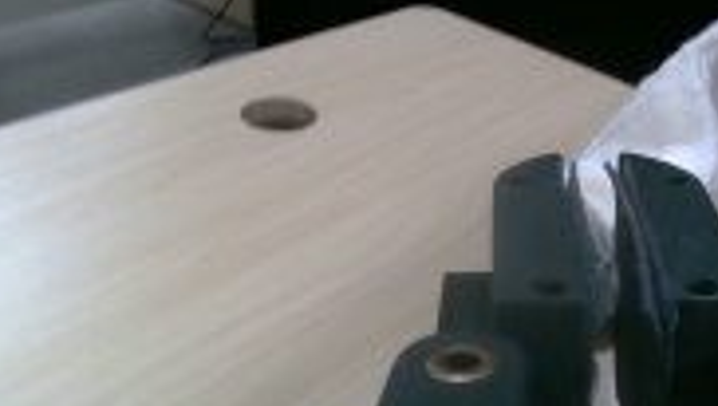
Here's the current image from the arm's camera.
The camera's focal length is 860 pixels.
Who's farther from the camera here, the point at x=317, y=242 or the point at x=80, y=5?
point at x=80, y=5
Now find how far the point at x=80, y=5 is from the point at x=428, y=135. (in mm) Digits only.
1359
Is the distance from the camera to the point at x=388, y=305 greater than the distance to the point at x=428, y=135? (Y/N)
N
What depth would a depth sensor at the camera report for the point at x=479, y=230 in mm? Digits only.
482
